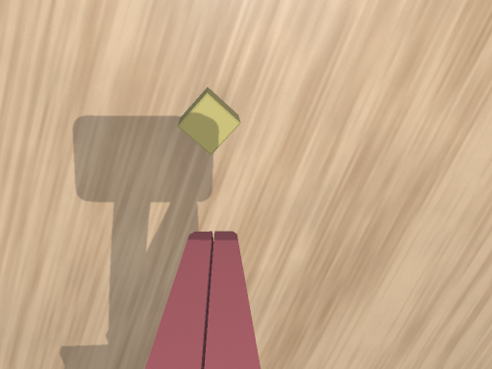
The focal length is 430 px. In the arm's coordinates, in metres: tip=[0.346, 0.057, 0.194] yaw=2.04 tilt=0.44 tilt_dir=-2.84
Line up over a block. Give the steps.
Block: at (209, 121)
Going straight down, the gripper lands at: (213, 132)
Offset right in the image ≈ -0.002 m
Offset up in the image ≈ 0.005 m
Image right, in the arm's axes = (cos(yaw), sin(yaw)) = (cos(2.04), sin(2.04)) = (-0.452, 0.892)
Image up, in the arm's axes = (-sin(yaw), cos(yaw)) = (-0.892, -0.452)
Move = offset right · image right + offset up · image up = -0.002 · (-0.452, 0.892) + 0.005 · (-0.892, -0.452) = (-0.004, -0.004) m
New position = tip + move = (0.346, 0.057) + (-0.004, -0.004) = (0.342, 0.053) m
Length of the move = √((-0.004)² + (-0.004)²) = 0.006 m
Already lined up (within 0.02 m)? 0.006 < 0.02, so yes
